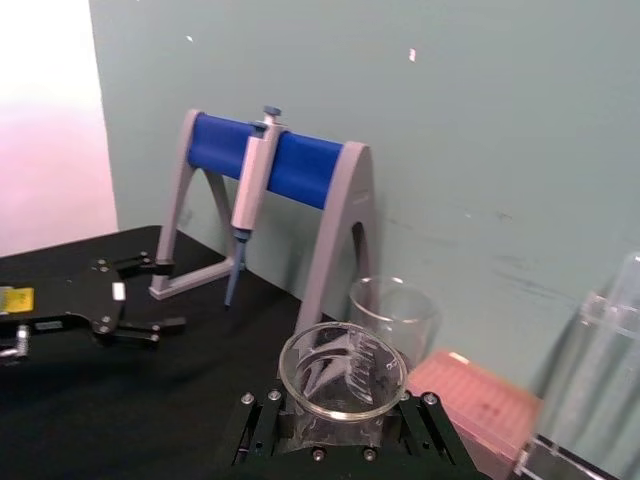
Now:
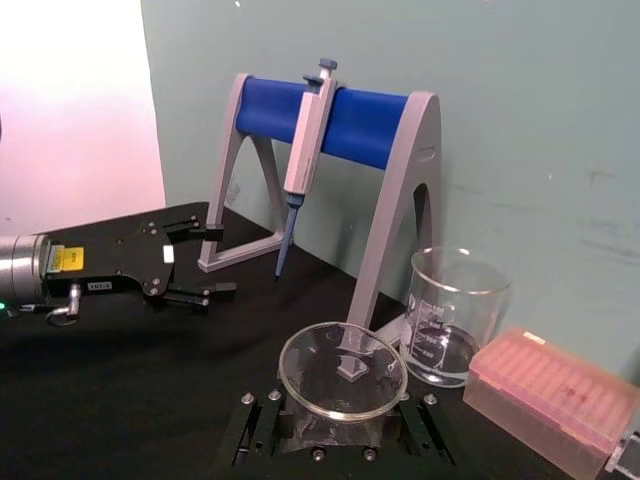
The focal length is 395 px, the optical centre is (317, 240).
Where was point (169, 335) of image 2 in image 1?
[119, 366]
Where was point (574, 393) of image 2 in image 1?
[489, 407]
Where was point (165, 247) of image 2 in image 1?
[115, 284]
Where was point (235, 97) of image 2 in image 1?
[186, 132]
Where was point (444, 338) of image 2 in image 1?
hidden
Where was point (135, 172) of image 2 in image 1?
[84, 194]
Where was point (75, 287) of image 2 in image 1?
[23, 328]
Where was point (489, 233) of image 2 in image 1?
[420, 263]
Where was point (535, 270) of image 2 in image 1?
[459, 297]
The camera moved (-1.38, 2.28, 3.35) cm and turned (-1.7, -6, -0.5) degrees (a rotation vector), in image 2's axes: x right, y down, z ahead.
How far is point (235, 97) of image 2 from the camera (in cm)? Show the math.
Match in image 1: (186, 132)
Lens distortion: small
Without the rotation = (186, 132) rotated by (1.7, 6, 0.5) degrees = (231, 122)
Disparity in y = 122 - 97 = 25 px
Pixels from centre = 122 - 240 = -118 px
Depth = (focal length * move down - pixels from centre * move ahead) / disparity = (395 * 2.28 - (-118) * 3.35) / 25 = (900.6 - (-395.3)) / 25 = 1295.9 / 25 = 51.8 cm
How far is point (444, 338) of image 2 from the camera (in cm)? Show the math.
Match in image 1: hidden, so can't triangulate
Depth ≈ 37.2 cm
